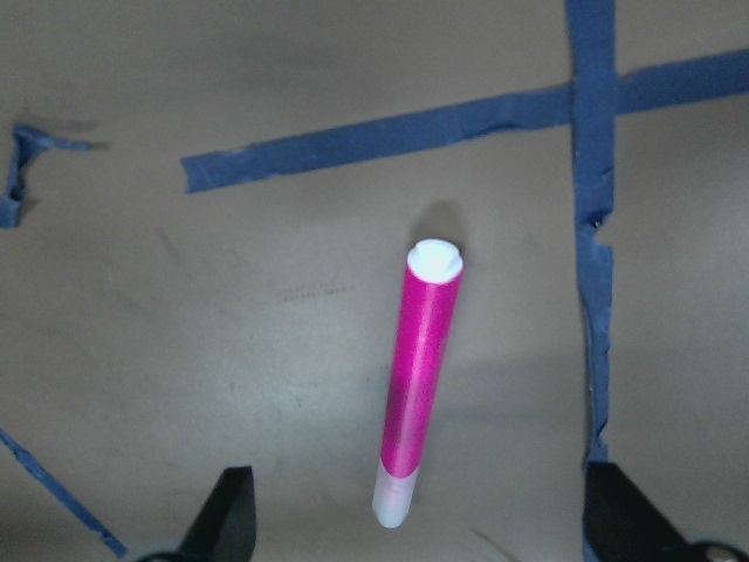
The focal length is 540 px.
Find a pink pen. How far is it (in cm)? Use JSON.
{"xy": [433, 278], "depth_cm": 14.3}
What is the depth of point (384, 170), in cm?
13.9
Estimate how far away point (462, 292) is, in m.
0.162
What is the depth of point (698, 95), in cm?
12.2
